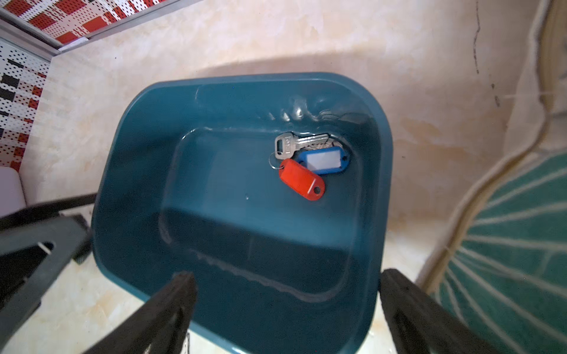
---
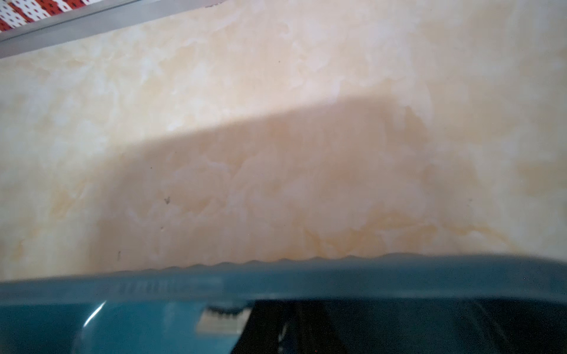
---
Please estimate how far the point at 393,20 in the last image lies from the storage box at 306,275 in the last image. approximately 137 mm
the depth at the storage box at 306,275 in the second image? approximately 70 mm
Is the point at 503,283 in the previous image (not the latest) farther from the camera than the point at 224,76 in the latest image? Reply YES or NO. NO
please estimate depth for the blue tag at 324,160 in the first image approximately 173 mm
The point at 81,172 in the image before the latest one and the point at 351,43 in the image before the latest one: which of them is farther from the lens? the point at 81,172 in the image before the latest one
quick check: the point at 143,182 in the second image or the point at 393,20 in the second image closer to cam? the point at 393,20 in the second image
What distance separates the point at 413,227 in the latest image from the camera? approximately 97 mm
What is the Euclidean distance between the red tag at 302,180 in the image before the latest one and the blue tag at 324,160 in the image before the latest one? approximately 25 mm
